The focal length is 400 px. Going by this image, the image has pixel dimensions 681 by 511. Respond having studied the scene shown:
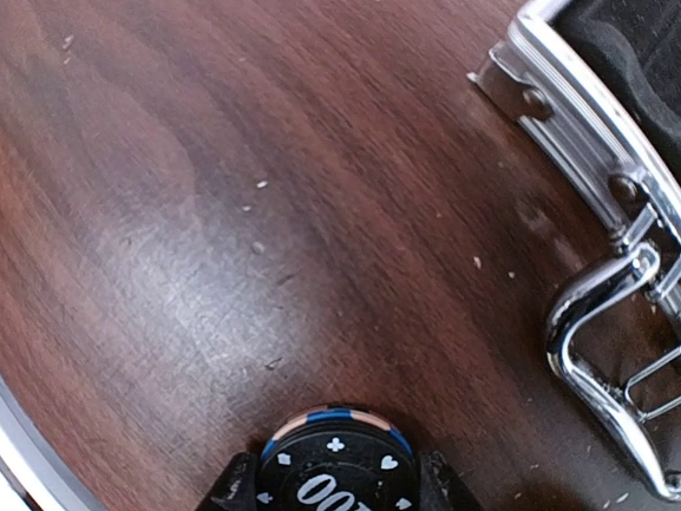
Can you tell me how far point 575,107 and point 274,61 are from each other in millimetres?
73

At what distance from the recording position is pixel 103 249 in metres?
0.09

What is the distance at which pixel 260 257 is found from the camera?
0.09m

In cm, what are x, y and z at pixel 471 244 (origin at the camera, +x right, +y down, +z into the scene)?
(3.2, -0.3, 9.5)

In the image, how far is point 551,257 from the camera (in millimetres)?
95

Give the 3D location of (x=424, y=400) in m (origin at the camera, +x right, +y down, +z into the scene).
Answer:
(0.021, 0.036, 0.094)

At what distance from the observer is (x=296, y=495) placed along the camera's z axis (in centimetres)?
7.9

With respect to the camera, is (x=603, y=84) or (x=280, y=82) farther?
(x=280, y=82)

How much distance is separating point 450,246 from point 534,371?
0.134ft

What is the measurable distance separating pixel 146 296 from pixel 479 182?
3.48 inches

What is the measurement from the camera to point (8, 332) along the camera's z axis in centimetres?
9.3

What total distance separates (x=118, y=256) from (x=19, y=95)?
0.07 meters

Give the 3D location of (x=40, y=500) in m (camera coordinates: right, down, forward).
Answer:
(-0.103, 0.085, 0.093)

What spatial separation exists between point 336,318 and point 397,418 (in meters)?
0.03

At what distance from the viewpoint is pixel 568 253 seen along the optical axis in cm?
9.5

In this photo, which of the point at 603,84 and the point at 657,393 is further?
the point at 657,393

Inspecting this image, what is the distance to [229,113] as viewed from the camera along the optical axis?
0.308 ft

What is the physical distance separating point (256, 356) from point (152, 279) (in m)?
0.03

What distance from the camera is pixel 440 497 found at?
70 mm

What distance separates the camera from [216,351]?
0.308ft
